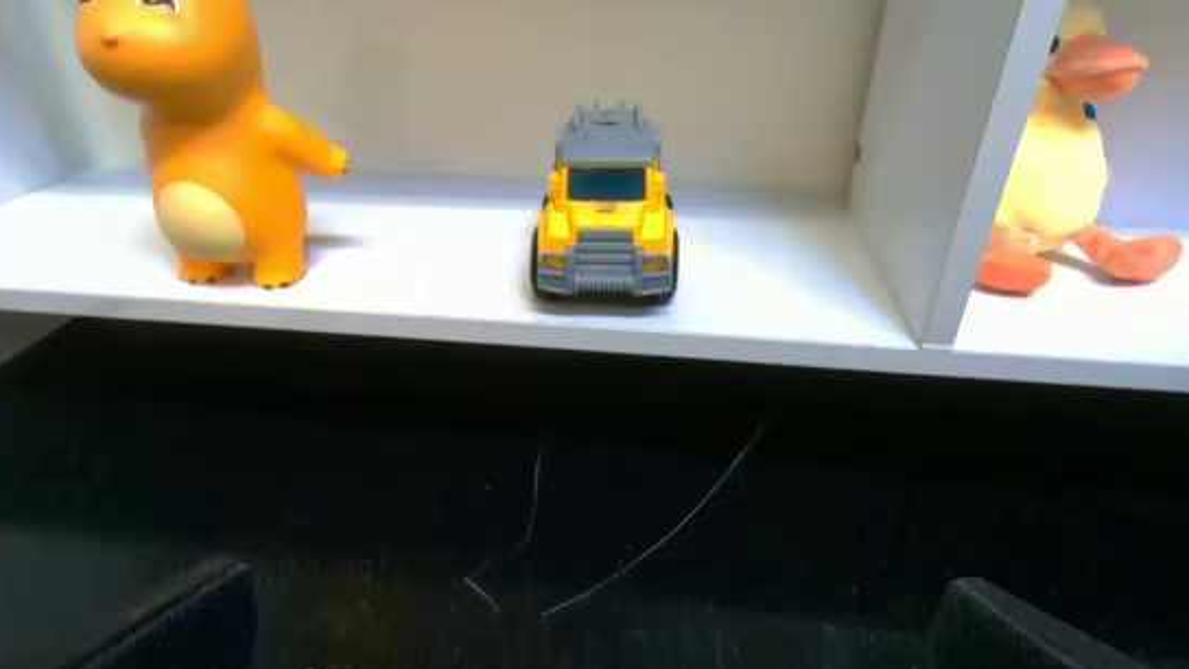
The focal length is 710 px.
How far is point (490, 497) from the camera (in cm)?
34.4
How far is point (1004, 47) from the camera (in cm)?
23.0
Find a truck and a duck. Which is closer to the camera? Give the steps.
Truck: at (606, 208), depth ≈ 28.3 cm
Duck: at (1065, 154), depth ≈ 31.6 cm
Depths: 28.3 < 31.6
Closer to the camera: truck
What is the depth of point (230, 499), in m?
0.35
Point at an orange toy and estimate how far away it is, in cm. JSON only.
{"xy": [213, 132], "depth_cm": 29.0}
